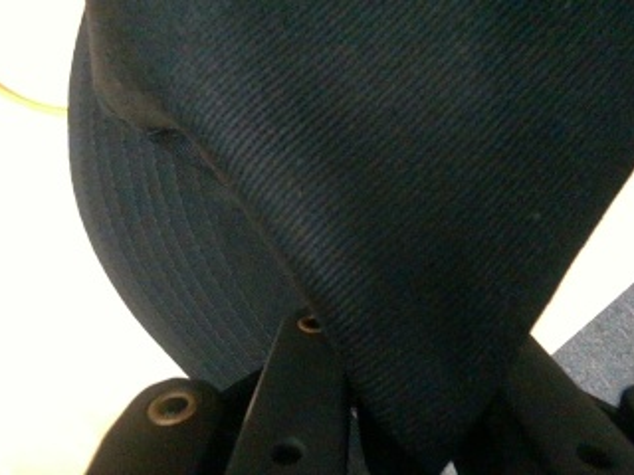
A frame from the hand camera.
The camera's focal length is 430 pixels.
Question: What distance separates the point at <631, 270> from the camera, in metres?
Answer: About 0.273 m

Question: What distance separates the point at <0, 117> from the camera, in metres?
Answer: About 0.259 m

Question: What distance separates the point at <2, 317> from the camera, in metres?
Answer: About 0.271 m

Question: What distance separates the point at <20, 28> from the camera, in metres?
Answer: About 0.254 m

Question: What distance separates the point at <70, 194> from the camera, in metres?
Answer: About 0.264 m

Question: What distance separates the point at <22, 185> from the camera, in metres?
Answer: About 0.263 m

